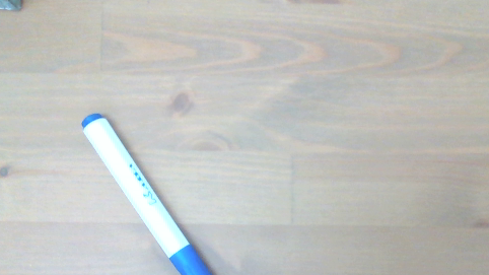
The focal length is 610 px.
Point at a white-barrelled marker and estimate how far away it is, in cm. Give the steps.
Position in the image: (149, 207)
Edge pixels: (140, 215), (161, 201)
Apparent span = √((161 − 140)² + (215 − 201)²) = 25 px
Real span ≈ 1.5 cm
Distance = focal length × real span / apparent span = 610 × 1.5 / 25 = 36.6 cm
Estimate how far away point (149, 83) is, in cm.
38.3
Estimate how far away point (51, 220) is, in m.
0.380
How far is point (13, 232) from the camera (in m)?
0.379
